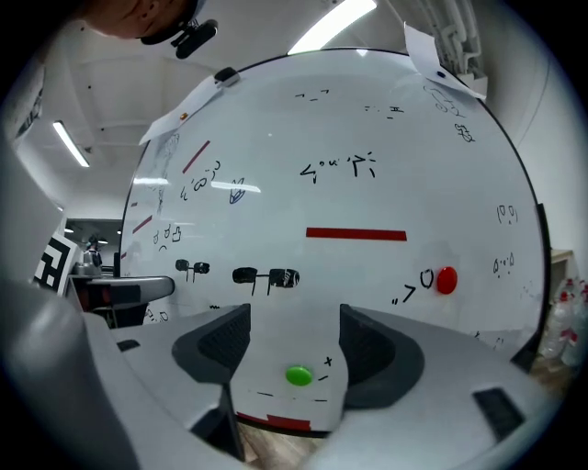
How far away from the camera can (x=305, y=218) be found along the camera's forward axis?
0.15m

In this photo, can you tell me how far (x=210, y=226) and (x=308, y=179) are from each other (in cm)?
14.3

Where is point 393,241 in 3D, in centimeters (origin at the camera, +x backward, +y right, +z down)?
(-12.3, 10.2, 0.5)

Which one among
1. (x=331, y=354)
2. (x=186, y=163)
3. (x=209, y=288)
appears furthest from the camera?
(x=186, y=163)

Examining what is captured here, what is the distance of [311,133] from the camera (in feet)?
0.54

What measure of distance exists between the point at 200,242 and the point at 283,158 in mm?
163

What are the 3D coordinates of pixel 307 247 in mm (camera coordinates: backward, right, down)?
(-142, 14, 11)

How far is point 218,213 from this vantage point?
0.18 meters

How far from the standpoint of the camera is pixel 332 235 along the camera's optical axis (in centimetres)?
13.9

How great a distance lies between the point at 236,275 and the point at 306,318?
0.303 feet

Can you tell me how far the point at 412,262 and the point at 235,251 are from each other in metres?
0.20

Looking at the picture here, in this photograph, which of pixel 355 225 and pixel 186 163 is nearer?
pixel 355 225

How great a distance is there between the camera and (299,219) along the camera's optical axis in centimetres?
14.9

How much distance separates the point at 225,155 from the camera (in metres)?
0.19

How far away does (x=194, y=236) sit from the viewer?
18.0 centimetres

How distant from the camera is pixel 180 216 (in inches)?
7.70

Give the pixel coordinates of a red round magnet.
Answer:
[446,281]

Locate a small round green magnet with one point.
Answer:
(299,374)

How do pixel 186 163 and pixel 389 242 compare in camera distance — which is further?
pixel 186 163
